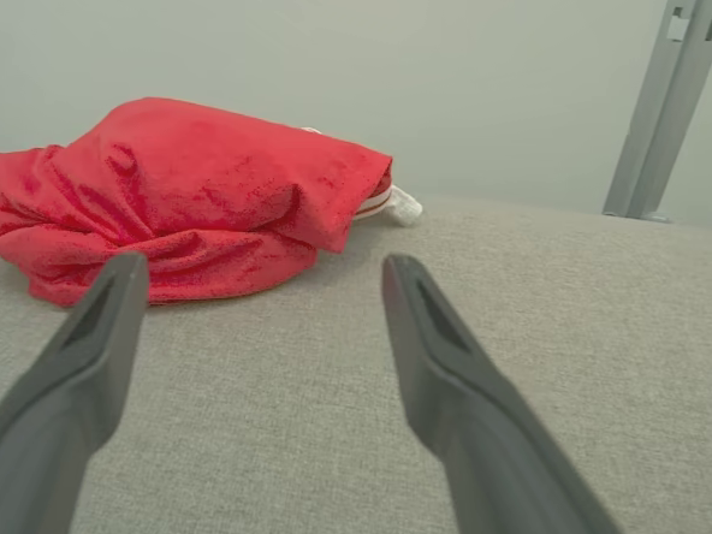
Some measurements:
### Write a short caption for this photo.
A crumpled red cloth lies on a grey fabric surface in front of an open gripper.

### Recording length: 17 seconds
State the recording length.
17 seconds

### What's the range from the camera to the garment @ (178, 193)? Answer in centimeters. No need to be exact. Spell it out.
thirty-two centimetres

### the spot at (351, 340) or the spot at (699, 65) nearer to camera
the spot at (351, 340)

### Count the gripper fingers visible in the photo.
Two gripper fingers

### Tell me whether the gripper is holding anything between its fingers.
No, the gripper's fingers are empty.

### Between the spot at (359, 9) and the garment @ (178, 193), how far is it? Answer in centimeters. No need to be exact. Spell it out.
fifty-three centimetres

